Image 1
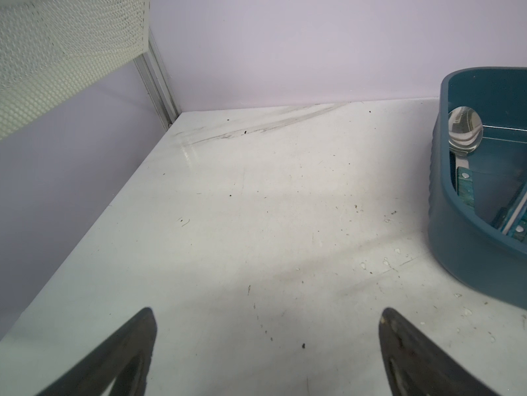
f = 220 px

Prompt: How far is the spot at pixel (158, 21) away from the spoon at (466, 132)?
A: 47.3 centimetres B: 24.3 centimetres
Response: A

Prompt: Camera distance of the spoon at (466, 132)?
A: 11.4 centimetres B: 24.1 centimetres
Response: B

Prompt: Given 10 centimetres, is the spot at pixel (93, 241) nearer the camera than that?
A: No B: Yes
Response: A

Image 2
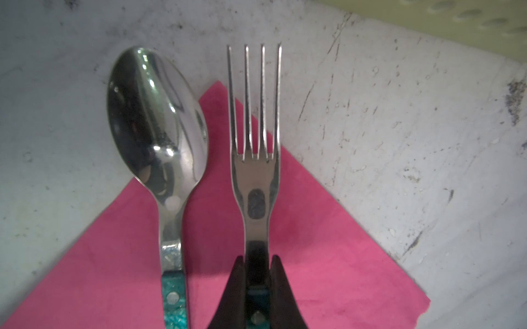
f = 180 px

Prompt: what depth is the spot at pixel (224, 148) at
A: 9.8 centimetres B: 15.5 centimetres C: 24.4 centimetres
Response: A

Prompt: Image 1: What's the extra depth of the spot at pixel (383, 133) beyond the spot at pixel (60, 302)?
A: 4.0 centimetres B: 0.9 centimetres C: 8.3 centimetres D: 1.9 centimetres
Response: C

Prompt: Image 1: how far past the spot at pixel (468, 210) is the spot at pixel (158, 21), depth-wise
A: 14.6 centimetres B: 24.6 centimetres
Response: B

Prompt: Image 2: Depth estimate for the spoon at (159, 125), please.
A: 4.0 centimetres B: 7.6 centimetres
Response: B

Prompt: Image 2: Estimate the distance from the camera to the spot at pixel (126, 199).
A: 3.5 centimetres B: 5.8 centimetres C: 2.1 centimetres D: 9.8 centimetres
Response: D

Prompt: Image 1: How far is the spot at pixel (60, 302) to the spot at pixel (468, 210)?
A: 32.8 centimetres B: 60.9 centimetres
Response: A

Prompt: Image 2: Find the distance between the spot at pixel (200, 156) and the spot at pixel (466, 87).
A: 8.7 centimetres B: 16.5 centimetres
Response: B

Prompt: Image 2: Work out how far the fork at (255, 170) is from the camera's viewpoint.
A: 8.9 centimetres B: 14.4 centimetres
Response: A

